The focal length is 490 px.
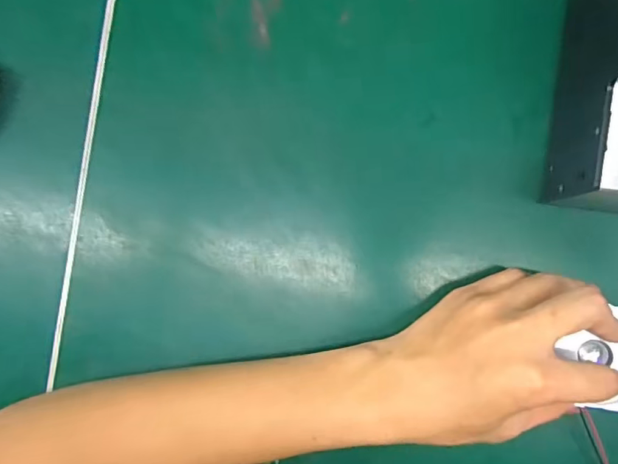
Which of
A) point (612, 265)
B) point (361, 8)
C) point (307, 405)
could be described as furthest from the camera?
point (361, 8)

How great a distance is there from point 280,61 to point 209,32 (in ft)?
0.17

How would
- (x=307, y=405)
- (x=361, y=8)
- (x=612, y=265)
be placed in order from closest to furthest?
(x=307, y=405)
(x=612, y=265)
(x=361, y=8)

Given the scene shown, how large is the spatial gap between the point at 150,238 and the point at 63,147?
84mm

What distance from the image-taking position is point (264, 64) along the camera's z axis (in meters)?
0.34

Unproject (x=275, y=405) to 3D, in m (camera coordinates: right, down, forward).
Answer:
(-0.017, 0.098, 0.273)

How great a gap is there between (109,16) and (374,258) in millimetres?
245

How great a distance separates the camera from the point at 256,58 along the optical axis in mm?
337

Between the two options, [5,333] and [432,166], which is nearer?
[432,166]

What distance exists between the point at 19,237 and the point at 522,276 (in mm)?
328

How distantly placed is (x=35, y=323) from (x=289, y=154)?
20.6cm

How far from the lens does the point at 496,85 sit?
313mm

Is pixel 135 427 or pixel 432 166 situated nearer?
pixel 135 427

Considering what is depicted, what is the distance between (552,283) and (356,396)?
0.424 ft

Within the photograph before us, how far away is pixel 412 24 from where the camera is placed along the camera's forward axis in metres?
0.32

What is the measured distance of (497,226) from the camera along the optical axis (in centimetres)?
31.3

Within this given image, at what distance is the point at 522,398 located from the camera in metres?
0.23

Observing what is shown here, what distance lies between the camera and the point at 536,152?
0.997 ft

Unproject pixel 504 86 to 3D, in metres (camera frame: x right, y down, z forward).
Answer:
(0.130, -0.095, 0.311)

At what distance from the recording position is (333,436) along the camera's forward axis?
258 mm

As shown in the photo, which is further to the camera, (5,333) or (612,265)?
(5,333)

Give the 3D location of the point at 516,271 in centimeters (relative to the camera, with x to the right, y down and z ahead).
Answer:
(12.7, 2.4, 28.3)

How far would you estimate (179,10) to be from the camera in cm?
34.8
